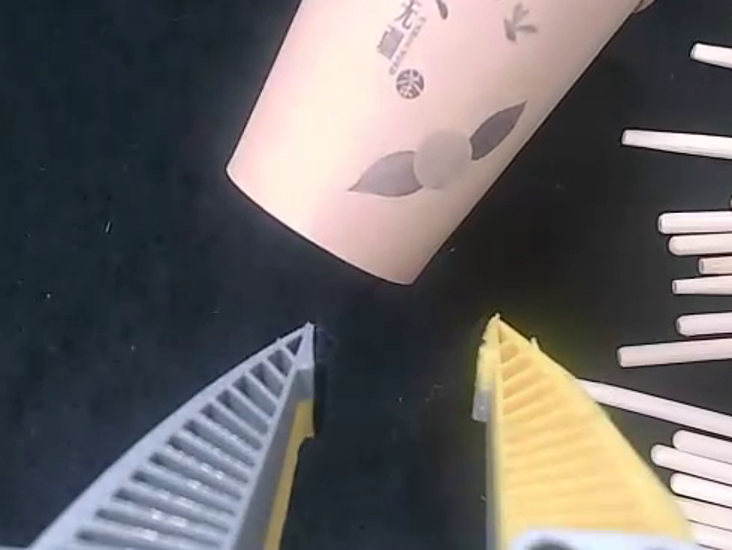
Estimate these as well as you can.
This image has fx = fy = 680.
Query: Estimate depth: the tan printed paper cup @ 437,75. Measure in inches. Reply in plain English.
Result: I'd say 5.2 in.
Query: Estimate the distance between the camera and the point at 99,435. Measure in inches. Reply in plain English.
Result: Somewhere near 8.0 in.
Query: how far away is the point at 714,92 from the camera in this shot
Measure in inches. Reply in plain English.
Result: That's 7.2 in.
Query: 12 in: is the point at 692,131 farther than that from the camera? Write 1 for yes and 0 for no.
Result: 0
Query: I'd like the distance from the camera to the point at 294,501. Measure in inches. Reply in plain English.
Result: About 7.8 in from the camera.
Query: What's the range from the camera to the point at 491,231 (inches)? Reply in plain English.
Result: Its depth is about 7.5 in.
